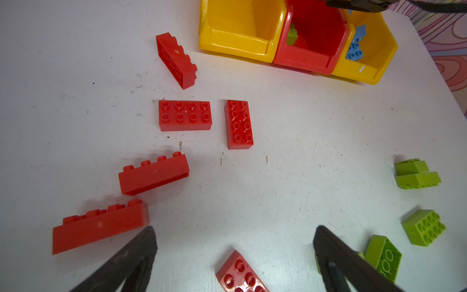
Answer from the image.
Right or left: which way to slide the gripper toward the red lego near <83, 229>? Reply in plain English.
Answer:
In the photo, the red lego near <83, 229> is found to the left of the gripper.
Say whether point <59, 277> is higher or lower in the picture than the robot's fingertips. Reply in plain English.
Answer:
Point <59, 277> is lower in the picture.
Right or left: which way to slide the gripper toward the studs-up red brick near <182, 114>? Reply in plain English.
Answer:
In the photo, the studs-up red brick near <182, 114> is found to the left of the gripper.
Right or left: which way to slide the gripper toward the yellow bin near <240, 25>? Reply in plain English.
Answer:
In the photo, the yellow bin near <240, 25> is found to the right of the gripper.
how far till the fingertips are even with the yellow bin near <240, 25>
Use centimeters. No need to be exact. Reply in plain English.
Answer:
The fingertips would come level with the yellow bin near <240, 25> after a forward move of 31 cm.
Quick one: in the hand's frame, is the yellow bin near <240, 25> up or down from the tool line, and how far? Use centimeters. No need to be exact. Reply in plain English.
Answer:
In the gripper's own frame, the vertical correction needed to align with the yellow bin near <240, 25> is 13 cm up.
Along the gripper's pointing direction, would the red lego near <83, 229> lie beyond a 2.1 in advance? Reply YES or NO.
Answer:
NO.
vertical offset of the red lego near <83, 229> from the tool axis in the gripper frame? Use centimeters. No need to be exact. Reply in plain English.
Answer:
The up/down offset of the red lego near <83, 229> from the tool axis, in the gripper's own frame, is 3 cm down.
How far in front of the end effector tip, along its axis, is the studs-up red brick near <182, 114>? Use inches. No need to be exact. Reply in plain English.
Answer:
Moving straight along its axis, the tool tip reaches the level of the studs-up red brick near <182, 114> after 5 in.
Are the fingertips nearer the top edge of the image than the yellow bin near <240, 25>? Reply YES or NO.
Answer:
NO.
